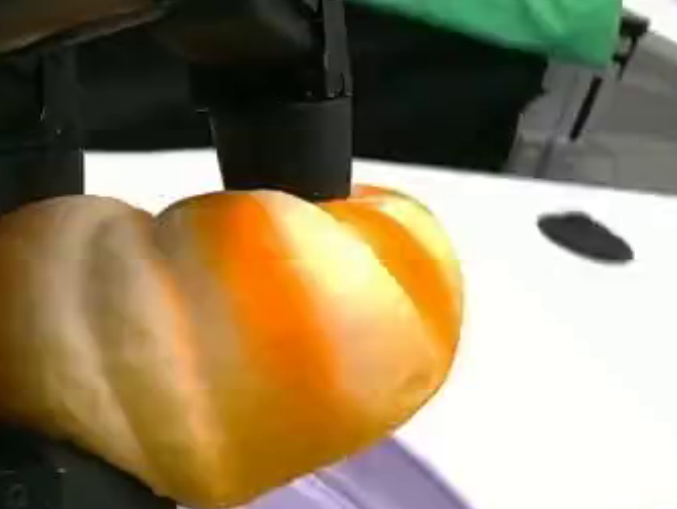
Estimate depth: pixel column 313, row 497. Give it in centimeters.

Approx. 25.8 cm.

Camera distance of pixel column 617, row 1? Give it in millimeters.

Approx. 748 mm.

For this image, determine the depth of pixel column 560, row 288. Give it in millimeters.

Approx. 449 mm.

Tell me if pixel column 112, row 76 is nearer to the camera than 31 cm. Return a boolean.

False

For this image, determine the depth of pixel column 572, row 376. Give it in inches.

Approx. 14.8 in.

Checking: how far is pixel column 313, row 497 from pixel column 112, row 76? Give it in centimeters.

Approx. 48.0 cm.

